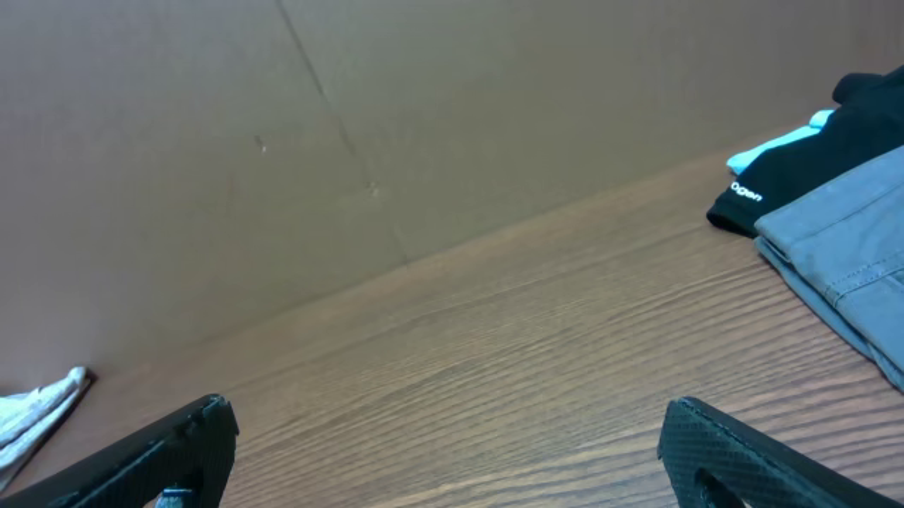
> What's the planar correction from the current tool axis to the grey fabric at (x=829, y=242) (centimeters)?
26.3 cm right, 5.3 cm down
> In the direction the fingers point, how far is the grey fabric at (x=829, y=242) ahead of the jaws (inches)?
8.6 in
